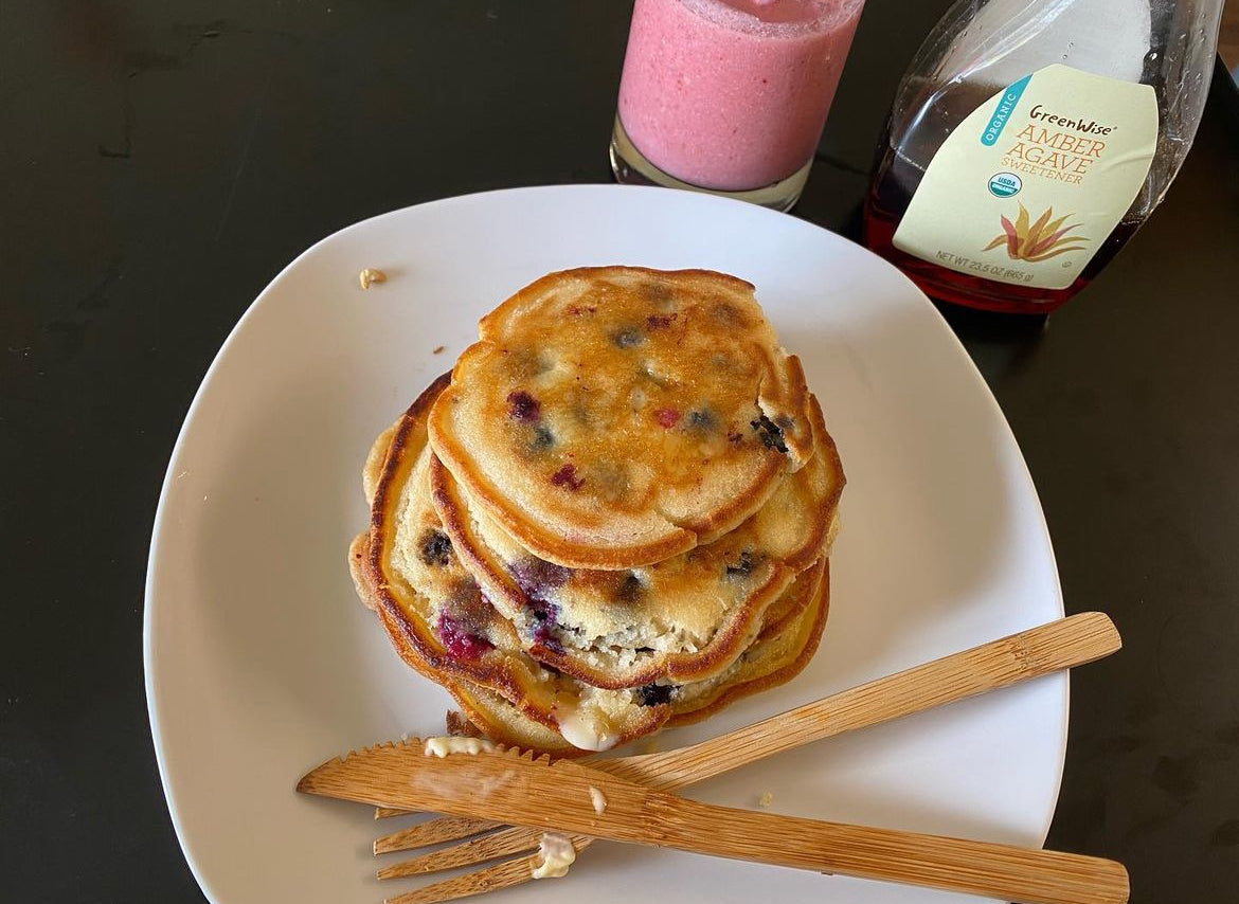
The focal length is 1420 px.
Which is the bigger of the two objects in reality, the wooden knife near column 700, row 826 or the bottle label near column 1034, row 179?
the wooden knife
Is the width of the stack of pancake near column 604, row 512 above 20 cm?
no
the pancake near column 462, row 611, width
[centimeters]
10.1 cm
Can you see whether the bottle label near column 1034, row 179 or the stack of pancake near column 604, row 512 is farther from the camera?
the bottle label
